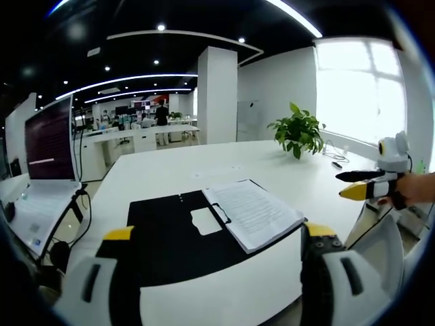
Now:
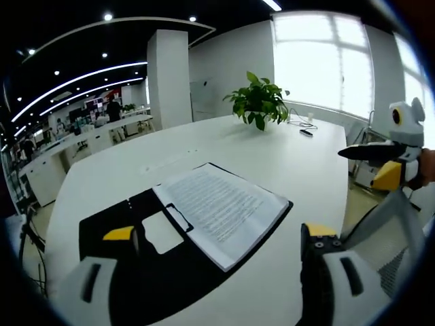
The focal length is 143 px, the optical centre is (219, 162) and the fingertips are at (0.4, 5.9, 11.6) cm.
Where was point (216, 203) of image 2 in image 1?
[250, 208]
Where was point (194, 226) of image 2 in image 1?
[232, 220]
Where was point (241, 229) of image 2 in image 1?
[265, 228]
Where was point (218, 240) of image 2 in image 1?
[247, 232]
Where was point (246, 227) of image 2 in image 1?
[269, 228]
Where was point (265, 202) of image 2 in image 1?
[286, 213]
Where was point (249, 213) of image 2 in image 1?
[273, 219]
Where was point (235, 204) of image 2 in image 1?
[264, 211]
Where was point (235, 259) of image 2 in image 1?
[256, 246]
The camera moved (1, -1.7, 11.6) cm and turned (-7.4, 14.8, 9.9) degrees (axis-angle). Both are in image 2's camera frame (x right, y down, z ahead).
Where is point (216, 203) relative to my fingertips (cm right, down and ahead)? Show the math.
Match in image 1: (250, 208)
Lens distortion: too large to triangulate
Depth ≈ 31.3 cm
Right of the camera ≈ -0.6 cm
Down from the camera ≈ 9.2 cm
Offset = (right, down, depth) - fingertips = (-0.6, 9.2, 31.3) - (0.4, 5.9, 11.6) = (-1.0, 3.3, 19.7) cm
Between the fingers? no
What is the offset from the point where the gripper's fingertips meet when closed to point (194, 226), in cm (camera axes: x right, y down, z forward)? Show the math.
Match in image 1: (232, 220)
Lens distortion: small
Without the rotation = (232, 220) rotated by (7.4, -14.8, -9.9) degrees = (203, 200)
Parallax in y = 200 - 226 = -26 px
Pixels from centre = 200 - 162 = 38 px
Depth = (focal length * move down - pixels from centre * move ahead) / parallax = (143 * (-1.7) - 38 * 11.6) / (-26) = (-243.1 - 440.8) / (-26) = -683.9 / (-26) = 26.3 cm
Right of the camera ≈ -4.9 cm
Down from the camera ≈ 12.7 cm
Offset = (right, down, depth) - fingertips = (-4.9, 12.7, 26.3) - (0.4, 5.9, 11.6) = (-5.3, 6.8, 14.7) cm
Between the fingers? no
